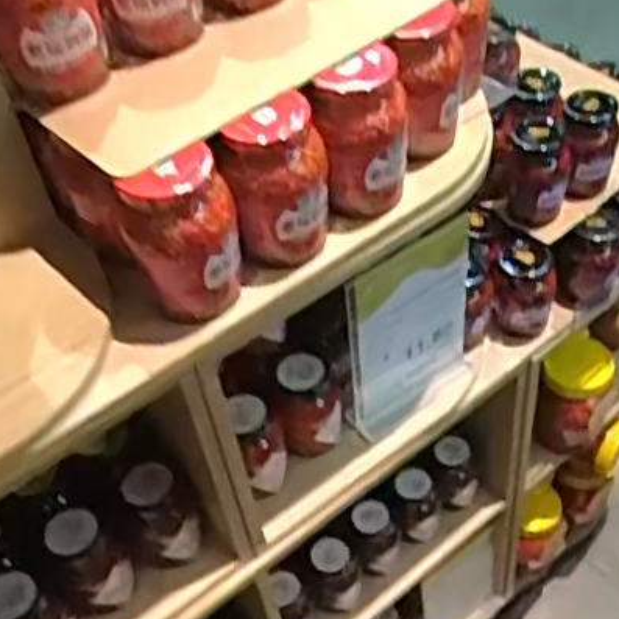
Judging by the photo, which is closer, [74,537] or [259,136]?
[259,136]

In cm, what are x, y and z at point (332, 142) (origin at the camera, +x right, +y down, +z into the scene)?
(1.9, -12.5, 72.9)

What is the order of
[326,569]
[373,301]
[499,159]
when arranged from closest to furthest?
[373,301] → [499,159] → [326,569]

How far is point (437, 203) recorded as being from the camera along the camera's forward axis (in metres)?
0.825

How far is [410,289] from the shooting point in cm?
92.1

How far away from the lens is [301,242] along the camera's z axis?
735mm

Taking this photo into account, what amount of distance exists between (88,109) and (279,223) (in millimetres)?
156

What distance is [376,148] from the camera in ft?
2.414

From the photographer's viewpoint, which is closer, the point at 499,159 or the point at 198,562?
the point at 198,562

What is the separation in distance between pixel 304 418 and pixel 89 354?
0.312 meters

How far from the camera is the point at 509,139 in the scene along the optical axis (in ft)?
3.464

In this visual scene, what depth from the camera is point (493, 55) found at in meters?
1.100

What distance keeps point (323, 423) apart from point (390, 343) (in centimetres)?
10.7

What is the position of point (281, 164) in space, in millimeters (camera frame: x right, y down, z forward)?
(-19, -103, 690)

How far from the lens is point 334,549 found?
1153 mm

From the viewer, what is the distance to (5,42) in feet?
2.269

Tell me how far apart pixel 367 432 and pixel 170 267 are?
15.54 inches

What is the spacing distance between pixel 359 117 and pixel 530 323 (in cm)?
44.0

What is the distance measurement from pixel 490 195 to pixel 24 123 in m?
0.534

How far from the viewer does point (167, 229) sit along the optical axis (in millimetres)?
659

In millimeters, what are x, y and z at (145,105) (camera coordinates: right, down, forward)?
(-118, -146, 710)

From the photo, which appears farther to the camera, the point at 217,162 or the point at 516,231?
the point at 516,231

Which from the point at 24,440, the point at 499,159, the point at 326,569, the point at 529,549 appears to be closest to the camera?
the point at 24,440
